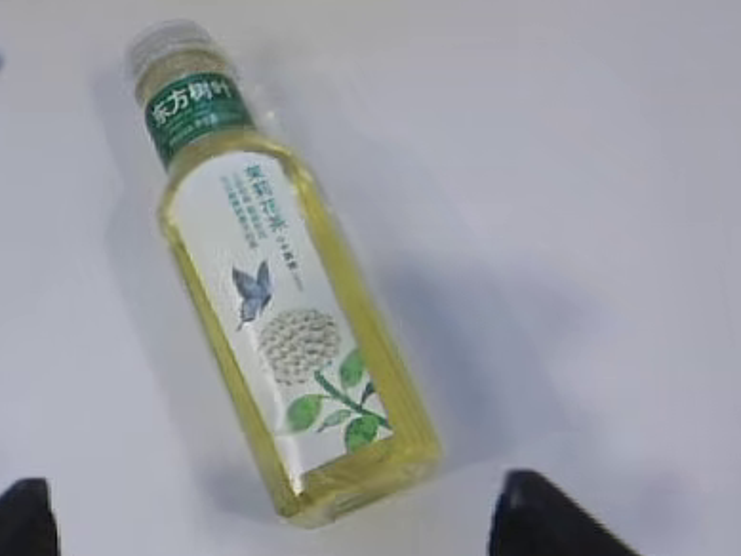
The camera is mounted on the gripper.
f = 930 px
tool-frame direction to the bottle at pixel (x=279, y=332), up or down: Down.
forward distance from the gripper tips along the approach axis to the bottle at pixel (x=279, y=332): 176 millimeters.
